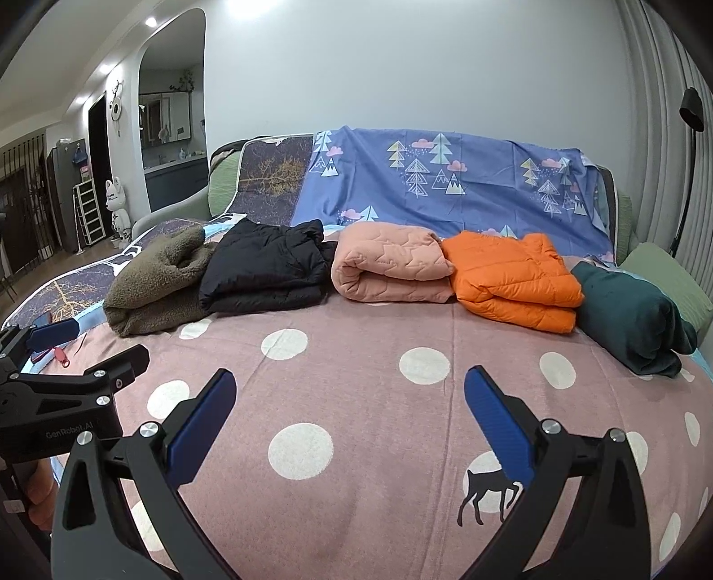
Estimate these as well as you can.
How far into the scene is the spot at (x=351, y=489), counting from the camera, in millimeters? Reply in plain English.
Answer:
The z-distance from the camera to the spot at (x=351, y=489) is 201mm.
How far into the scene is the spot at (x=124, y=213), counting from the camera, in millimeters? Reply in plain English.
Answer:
The distance between the lens and the spot at (x=124, y=213) is 1984mm.
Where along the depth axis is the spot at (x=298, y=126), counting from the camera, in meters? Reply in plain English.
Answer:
The spot at (x=298, y=126) is at a depth of 1.246m.
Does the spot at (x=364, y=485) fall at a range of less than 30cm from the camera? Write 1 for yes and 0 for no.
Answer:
1
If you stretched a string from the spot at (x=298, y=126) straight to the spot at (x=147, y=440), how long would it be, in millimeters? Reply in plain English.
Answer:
Between the spot at (x=298, y=126) and the spot at (x=147, y=440), the distance is 1512mm.
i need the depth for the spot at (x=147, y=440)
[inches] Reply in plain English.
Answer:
Relative to the camera, the spot at (x=147, y=440) sits at a depth of 2.2in.
